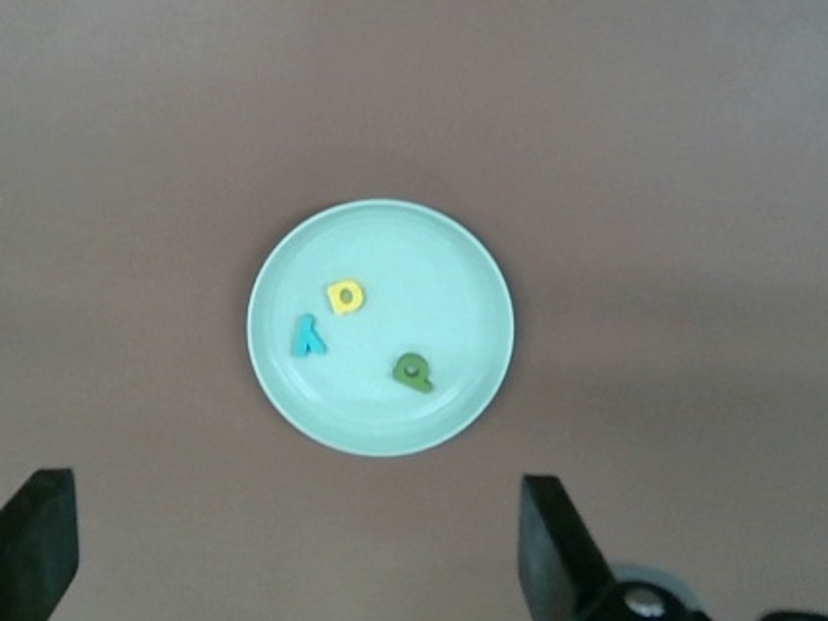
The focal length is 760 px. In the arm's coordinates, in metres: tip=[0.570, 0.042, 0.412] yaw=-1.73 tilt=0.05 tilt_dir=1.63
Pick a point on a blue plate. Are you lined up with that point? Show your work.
Blue plate: at (434, 301)
Spot straight below the gripper: (363, 225)
Gap right in the image ~ 0.053 m
Gap up in the image ~ -0.059 m
Image right, in the arm's axes = (cos(yaw), sin(yaw)) = (cos(-1.73), sin(-1.73)) = (-0.159, -0.987)
Image up, in the arm's axes = (-sin(yaw), cos(yaw)) = (0.987, -0.159)
Move = gap right * image right + gap up * image up = 0.053 * (-0.159, -0.987) + (-0.059) * (0.987, -0.159) = (-0.067, -0.043) m
New position = tip + move = (0.570, 0.042) + (-0.067, -0.043) = (0.503, -0.001) m
Distance to move = sqrt((-0.067)**2 + (-0.043)**2) = 0.080 m
Lined up (within 0.02 m)? 0.080 >= 0.02, so no
